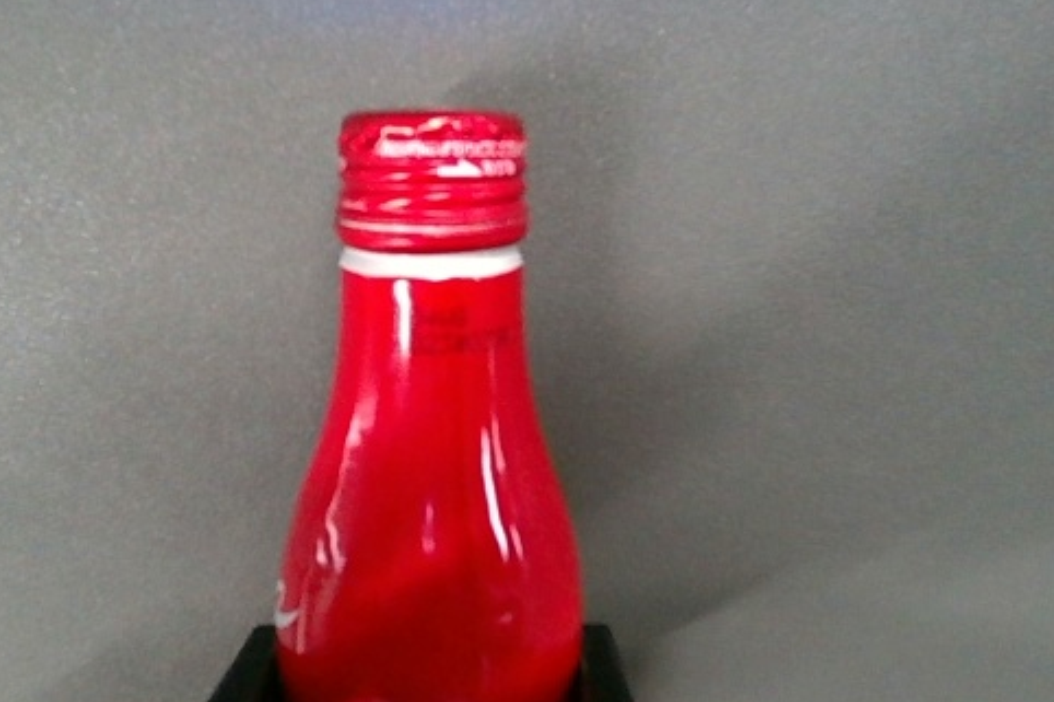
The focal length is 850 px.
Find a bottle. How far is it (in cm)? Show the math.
Location: (427, 617)
Edges: (298, 506), (565, 506)
Span in the image = 565 − 298 = 267 px
Real span ≈ 3.9 cm
Distance = focal length × real span / span in the image = 850 × 3.9 / 267 = 12.4 cm
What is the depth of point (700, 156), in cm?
14.4
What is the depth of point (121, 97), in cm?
14.2
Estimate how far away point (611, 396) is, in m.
0.156
